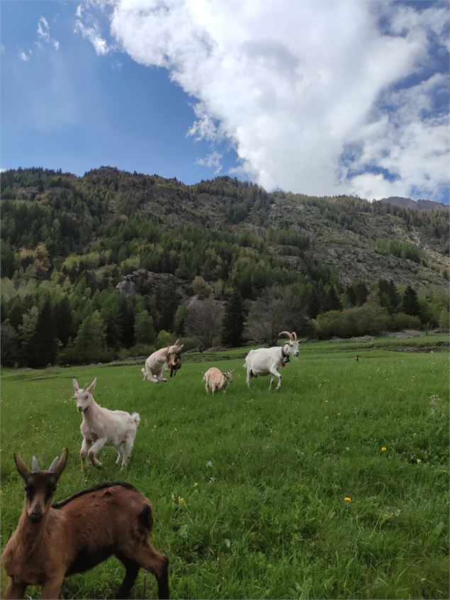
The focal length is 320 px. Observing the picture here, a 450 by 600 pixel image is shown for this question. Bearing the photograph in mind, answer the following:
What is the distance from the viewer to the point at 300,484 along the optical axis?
6.10 metres

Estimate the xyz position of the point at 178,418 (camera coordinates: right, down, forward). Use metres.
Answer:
(-1.52, 3.89, 10.58)

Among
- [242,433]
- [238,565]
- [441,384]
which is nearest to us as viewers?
[238,565]

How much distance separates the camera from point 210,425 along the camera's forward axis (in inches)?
380

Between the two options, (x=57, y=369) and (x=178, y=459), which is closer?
(x=178, y=459)

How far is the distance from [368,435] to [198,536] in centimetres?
537

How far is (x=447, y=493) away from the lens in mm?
5852

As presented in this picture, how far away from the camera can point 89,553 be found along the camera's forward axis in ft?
10.5

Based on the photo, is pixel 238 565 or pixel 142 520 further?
pixel 238 565

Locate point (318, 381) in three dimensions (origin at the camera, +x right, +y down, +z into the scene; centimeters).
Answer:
(450, 393, 1541)

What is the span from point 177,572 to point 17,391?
27.1m

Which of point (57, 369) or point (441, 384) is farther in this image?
point (57, 369)

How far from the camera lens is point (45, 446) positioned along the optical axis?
842cm

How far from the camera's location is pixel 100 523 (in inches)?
127

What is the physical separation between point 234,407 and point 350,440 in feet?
14.3

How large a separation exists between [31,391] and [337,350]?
46.9 m

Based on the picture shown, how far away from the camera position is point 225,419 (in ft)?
32.8

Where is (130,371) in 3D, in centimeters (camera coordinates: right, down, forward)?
(-1097, 837, 3731)

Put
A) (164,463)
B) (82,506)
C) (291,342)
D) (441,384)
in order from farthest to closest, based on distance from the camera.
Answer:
(291,342), (441,384), (164,463), (82,506)

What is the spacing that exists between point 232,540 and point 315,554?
1.13 meters

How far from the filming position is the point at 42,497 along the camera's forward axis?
2834 millimetres

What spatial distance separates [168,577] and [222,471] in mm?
3157

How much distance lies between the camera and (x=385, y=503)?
566 cm
